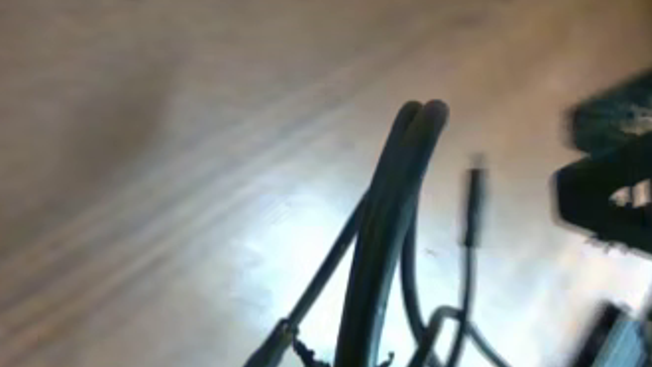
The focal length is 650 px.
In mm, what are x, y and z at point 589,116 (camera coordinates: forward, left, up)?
(223, -94, 24)

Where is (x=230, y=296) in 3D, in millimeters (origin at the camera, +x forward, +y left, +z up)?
(323, 47, -56)

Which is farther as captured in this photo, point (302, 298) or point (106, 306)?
point (302, 298)

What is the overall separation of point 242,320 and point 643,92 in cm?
21.3

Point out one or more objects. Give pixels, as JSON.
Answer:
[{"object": "strands", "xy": [375, 270]}]

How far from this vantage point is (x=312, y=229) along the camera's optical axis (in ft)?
1.18

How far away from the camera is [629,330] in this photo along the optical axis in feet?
1.98

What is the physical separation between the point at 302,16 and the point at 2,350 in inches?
8.49

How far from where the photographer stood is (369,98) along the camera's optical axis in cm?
38.8

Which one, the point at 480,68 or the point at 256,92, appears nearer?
the point at 256,92

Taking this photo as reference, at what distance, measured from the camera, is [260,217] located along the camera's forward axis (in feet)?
1.10

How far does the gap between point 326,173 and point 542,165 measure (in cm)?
24.3

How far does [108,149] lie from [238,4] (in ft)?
0.33

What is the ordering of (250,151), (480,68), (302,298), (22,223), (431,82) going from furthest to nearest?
(480,68) → (431,82) → (302,298) → (250,151) → (22,223)

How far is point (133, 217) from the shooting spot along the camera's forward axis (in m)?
0.29

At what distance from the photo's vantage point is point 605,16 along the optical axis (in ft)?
2.00

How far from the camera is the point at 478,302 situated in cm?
46.7

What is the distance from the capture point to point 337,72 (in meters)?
0.37
